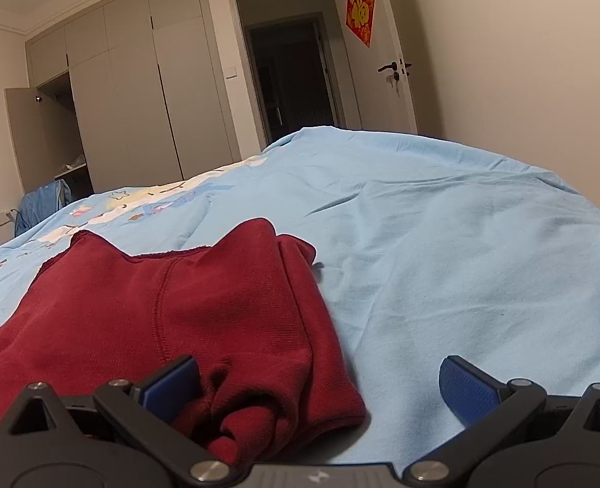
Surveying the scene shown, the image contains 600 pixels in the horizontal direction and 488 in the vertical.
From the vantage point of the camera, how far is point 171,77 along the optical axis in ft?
8.48

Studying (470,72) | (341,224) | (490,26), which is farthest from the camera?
(470,72)

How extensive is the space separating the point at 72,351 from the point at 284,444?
10.6cm

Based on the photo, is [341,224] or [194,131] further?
[194,131]

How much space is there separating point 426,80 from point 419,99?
20.4 centimetres

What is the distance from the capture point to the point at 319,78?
13.377 ft

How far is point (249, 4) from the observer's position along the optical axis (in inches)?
126.87

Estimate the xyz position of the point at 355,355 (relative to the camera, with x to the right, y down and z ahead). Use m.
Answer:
(0.024, 0.048, 0.158)

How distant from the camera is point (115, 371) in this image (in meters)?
0.14

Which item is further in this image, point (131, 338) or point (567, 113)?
point (567, 113)

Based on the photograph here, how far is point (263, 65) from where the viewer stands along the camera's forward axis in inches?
151.22

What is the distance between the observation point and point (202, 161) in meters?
2.76

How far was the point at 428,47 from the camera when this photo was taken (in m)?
2.12

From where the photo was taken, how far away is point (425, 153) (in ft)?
1.80

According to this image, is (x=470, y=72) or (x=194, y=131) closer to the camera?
(x=470, y=72)

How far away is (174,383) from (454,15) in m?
2.30

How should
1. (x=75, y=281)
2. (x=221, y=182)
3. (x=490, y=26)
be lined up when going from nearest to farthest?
1. (x=75, y=281)
2. (x=221, y=182)
3. (x=490, y=26)

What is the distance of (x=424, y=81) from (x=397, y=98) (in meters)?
0.48

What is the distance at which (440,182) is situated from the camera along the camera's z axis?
0.36 m

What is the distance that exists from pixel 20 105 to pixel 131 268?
130.82 inches

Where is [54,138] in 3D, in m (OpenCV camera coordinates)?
(-2.235, -0.997, 2.788)

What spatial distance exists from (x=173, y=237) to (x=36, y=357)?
316mm

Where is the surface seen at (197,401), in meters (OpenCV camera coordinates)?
(-0.036, 0.053, 0.117)
